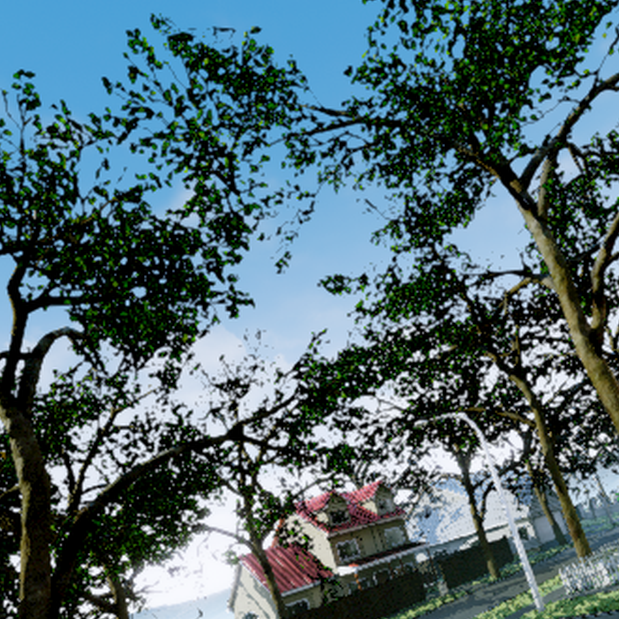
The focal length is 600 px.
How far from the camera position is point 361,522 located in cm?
4396

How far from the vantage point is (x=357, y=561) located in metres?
41.6

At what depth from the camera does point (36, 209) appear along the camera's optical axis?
30.9 feet

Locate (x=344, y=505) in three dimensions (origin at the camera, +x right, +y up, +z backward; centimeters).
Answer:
(272, -1517, -4433)

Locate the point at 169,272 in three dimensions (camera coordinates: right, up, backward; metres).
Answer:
(-2.22, 0.49, -10.64)

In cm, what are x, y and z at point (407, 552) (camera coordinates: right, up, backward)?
(754, -1865, -4293)

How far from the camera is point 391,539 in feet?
148

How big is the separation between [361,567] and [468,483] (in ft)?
31.9

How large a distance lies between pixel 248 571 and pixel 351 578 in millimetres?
7492

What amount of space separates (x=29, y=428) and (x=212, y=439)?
9.83 ft

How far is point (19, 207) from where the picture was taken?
928cm

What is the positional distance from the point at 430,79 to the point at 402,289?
871 cm

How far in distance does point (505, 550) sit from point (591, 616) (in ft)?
97.3

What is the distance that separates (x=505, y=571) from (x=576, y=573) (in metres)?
19.4

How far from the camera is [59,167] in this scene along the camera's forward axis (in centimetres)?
885

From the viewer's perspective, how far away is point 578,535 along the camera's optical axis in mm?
29052

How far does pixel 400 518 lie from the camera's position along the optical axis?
46.8m

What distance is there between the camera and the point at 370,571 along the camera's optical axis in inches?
1676
